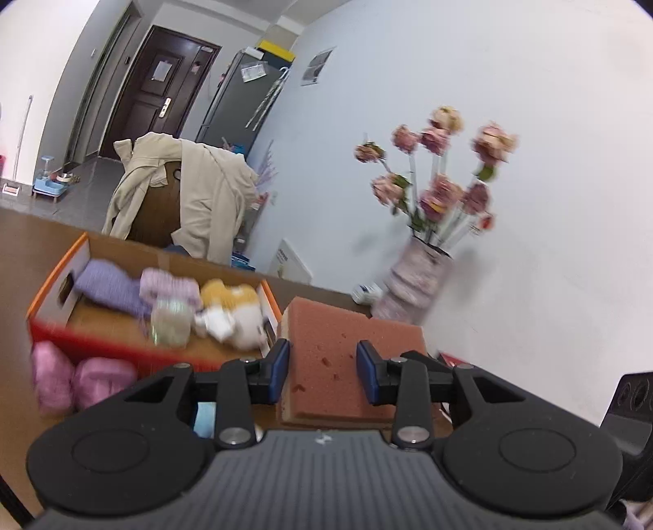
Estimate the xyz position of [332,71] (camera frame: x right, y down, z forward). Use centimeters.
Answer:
(4.3, -132.6, 169.3)

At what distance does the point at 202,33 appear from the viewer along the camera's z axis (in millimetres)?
3076

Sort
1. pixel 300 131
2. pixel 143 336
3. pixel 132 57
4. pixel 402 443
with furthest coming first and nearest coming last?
pixel 132 57 > pixel 300 131 > pixel 143 336 > pixel 402 443

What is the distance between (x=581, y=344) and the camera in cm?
43.4

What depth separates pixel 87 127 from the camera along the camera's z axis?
2564 mm

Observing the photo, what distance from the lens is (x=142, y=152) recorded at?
883mm

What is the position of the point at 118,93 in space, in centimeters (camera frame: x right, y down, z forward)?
(-295.4, -255.7, 302.3)

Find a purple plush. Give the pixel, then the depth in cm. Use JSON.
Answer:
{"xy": [108, 288], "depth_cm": 35.0}

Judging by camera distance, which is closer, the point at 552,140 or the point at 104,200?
the point at 552,140

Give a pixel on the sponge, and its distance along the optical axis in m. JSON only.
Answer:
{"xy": [347, 347], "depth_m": 0.149}

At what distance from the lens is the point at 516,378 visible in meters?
0.54

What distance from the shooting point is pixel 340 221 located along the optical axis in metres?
1.24

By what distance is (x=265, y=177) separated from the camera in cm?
216.4

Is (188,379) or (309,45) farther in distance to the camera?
(309,45)

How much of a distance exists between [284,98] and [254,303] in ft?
8.17

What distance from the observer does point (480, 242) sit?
69.6 centimetres

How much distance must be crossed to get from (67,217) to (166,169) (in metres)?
1.65

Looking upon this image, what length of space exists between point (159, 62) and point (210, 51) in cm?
76.6

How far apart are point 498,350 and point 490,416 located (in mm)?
655

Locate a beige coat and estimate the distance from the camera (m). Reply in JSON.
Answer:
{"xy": [184, 200], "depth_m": 1.001}
